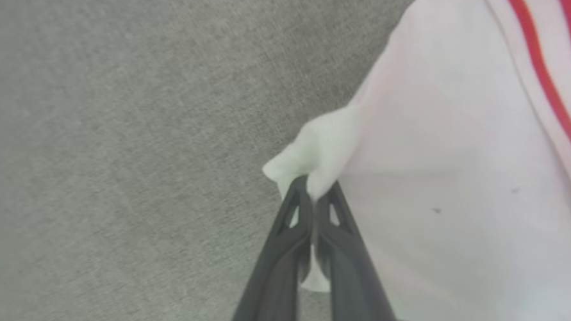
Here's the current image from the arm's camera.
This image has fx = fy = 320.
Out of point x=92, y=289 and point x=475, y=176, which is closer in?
point x=475, y=176
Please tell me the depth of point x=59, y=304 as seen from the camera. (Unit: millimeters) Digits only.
176
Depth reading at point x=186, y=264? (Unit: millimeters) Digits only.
147
